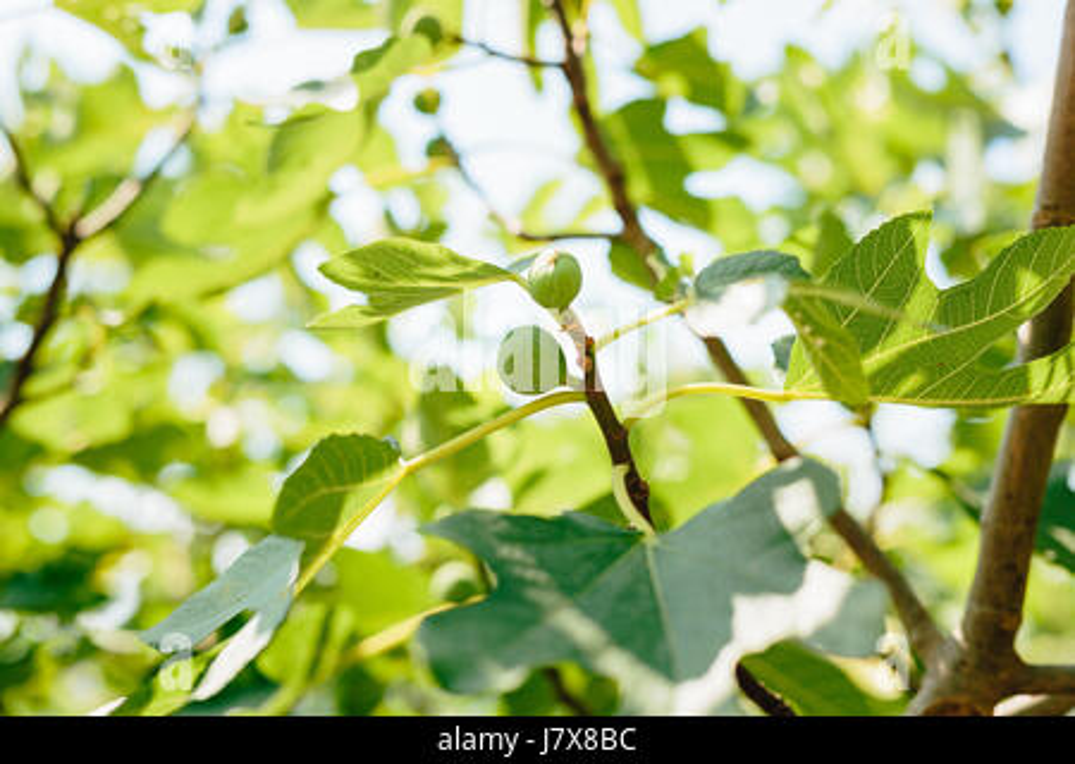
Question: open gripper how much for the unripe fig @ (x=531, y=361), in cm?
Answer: 2.7 centimeters

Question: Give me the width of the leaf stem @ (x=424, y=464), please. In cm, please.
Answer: 0.5 centimeters

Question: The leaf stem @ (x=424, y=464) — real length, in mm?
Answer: 132 millimeters

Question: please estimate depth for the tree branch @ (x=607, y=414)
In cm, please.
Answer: 58.7 centimeters

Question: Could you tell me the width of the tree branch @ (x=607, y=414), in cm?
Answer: 0.8 centimeters

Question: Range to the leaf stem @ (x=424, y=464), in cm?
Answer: 61.0 centimeters

